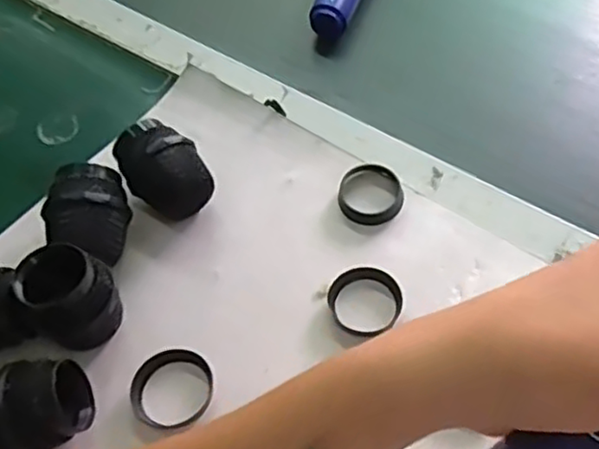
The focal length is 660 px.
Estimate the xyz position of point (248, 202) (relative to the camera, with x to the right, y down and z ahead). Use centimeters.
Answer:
(-3.2, -1.5, 44.8)

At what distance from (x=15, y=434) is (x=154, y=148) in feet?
0.58

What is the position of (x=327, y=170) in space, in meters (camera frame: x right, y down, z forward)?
(0.021, -0.037, 0.460)

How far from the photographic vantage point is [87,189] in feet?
1.34

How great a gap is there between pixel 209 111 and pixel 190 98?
2.1 cm

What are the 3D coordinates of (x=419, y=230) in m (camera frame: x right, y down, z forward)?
(0.080, 0.004, 0.432)

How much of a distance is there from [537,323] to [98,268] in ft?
0.85

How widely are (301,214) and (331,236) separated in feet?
0.08

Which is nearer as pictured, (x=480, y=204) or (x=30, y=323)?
(x=30, y=323)

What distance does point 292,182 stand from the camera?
1.497 feet

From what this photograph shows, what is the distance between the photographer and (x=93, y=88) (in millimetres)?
523

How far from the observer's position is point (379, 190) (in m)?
0.44

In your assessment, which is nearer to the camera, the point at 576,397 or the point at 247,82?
the point at 576,397

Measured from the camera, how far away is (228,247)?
1.417 ft

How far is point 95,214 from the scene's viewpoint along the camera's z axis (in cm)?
41.0

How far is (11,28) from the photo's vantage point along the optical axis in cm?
57.2

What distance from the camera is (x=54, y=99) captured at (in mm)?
518

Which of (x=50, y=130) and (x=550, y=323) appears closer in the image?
(x=550, y=323)

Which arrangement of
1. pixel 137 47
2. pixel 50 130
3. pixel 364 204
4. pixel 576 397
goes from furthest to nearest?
pixel 137 47
pixel 50 130
pixel 364 204
pixel 576 397

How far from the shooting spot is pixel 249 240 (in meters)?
0.43

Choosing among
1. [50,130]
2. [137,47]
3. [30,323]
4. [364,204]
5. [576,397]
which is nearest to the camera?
[576,397]

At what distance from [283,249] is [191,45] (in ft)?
0.70

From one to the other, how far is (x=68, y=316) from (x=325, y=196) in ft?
0.57
